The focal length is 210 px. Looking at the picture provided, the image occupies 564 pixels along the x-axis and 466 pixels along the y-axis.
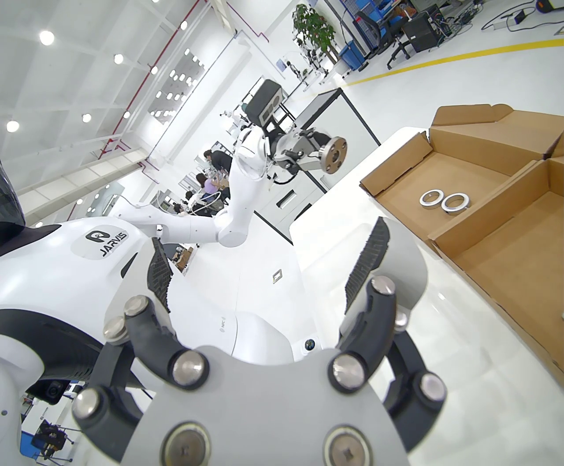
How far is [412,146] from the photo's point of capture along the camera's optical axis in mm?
570

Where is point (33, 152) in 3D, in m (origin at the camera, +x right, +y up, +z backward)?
(-4.566, 1.478, -3.887)

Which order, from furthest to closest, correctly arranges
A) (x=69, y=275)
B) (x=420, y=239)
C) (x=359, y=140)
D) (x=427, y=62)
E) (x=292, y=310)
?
(x=427, y=62) → (x=292, y=310) → (x=359, y=140) → (x=420, y=239) → (x=69, y=275)

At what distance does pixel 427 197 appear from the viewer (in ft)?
1.585

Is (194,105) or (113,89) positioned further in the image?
(194,105)

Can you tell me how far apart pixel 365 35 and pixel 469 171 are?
4756 mm

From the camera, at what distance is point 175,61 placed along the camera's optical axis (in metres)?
4.941

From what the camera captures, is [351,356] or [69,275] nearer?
[351,356]

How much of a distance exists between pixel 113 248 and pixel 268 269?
204.2 cm

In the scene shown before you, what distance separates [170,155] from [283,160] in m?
6.514

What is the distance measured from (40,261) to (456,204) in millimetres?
748

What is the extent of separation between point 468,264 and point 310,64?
18.014ft

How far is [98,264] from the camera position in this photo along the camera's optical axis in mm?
328

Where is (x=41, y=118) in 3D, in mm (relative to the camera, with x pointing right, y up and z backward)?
(-4090, 1967, -3569)

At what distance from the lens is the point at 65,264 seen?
30.8 cm

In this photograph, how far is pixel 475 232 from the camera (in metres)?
0.336

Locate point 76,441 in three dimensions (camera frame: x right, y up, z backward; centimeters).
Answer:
(-271.7, -304.1, -268.0)

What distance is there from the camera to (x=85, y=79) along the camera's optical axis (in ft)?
12.457

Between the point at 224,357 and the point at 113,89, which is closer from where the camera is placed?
the point at 224,357

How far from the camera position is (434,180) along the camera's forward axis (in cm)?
50.1

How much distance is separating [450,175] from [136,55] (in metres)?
6.145

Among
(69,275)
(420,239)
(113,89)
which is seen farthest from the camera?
(113,89)

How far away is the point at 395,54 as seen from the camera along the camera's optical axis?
314.1 cm
